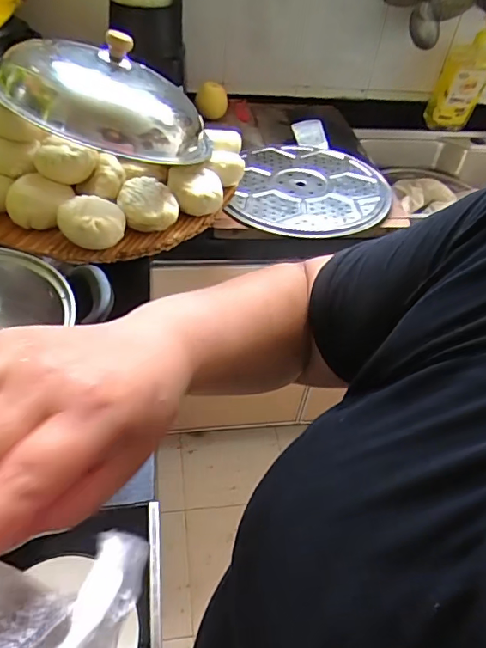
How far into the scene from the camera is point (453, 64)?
1.23 meters

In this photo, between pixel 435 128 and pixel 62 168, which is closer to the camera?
pixel 62 168

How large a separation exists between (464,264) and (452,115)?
1.25 m

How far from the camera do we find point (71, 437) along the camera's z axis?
6.57 inches

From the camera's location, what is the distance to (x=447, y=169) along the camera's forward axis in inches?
53.30

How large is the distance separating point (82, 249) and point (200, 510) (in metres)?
0.93

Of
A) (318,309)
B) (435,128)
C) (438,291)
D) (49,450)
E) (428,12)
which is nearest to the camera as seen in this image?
(49,450)

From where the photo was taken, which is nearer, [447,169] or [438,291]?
[438,291]

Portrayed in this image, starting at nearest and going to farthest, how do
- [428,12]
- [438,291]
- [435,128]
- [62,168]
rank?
[438,291]
[62,168]
[428,12]
[435,128]

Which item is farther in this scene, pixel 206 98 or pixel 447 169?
pixel 447 169

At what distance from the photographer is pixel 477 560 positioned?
0.18 metres

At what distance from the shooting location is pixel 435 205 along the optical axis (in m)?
1.24

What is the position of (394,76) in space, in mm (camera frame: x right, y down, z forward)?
(411, -669, 1328)

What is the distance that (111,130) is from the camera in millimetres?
634

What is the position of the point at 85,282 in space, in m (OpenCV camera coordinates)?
(-0.174, -0.046, 0.543)

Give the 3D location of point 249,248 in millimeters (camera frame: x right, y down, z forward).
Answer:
(12, -138, 900)

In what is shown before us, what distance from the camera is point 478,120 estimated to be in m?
1.35

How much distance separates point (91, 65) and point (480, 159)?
1.10 m

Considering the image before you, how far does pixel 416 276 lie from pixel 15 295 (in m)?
0.53

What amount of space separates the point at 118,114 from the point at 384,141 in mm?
903

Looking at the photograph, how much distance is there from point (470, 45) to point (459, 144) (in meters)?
0.24

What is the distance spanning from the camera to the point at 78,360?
0.633ft

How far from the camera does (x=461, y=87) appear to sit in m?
1.24
